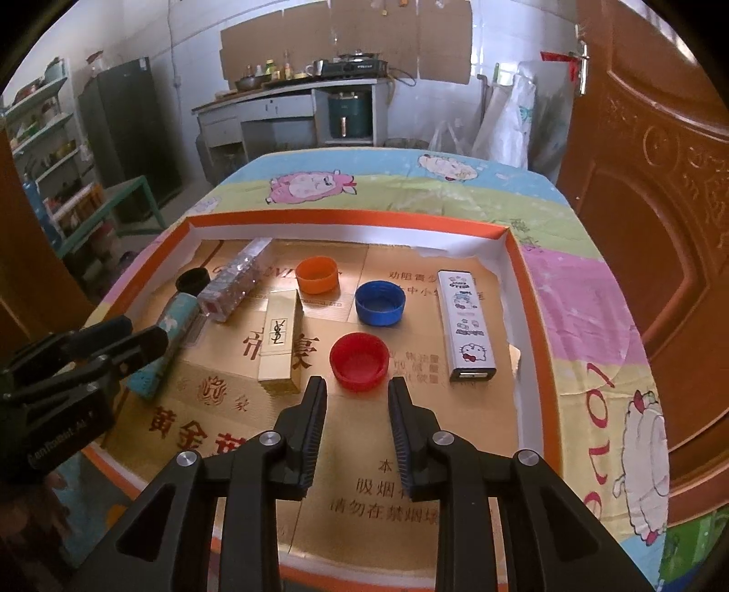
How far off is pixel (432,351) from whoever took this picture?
15.7 centimetres, roughly.
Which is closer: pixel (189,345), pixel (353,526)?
Pixel (353,526) sits closer.
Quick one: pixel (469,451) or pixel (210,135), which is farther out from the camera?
The more distant is pixel (210,135).
